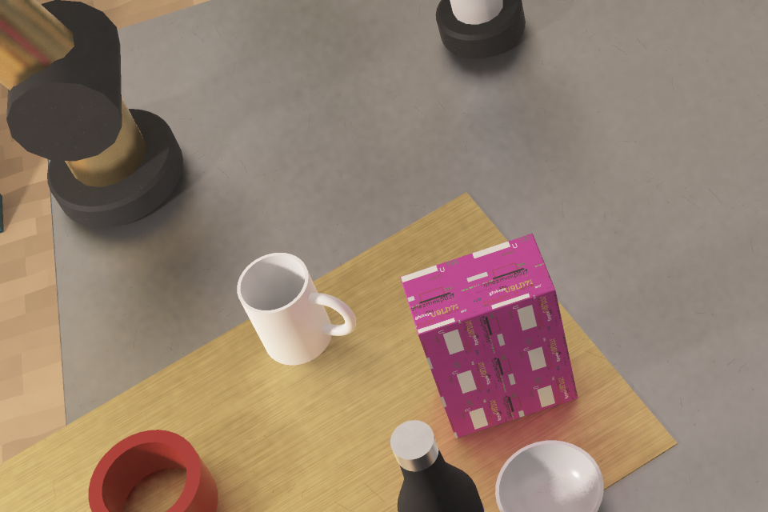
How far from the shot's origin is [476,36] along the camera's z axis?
142.4 cm

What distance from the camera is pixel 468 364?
1.102 metres

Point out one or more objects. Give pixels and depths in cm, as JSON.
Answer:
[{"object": "mug", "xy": [294, 322], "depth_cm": 121.7}]

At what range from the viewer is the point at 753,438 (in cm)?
112.6

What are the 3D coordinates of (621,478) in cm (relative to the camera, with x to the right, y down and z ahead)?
(19.5, 18.2, 112.9)

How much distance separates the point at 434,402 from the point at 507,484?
11.6 centimetres

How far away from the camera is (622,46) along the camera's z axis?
55.81 inches

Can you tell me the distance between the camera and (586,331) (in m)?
1.222

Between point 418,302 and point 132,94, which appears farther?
point 132,94

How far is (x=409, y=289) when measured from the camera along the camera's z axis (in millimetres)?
1083

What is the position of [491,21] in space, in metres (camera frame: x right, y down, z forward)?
(0.112, -0.244, 1.431)

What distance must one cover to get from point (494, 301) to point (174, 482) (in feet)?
1.167

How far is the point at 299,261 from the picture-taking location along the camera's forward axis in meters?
1.227

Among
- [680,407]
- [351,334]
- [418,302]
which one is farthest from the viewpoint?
[351,334]

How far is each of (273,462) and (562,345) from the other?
283 mm

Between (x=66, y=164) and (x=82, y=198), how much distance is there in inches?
2.24

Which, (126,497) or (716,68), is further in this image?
(716,68)

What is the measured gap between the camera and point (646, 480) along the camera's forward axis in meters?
1.125
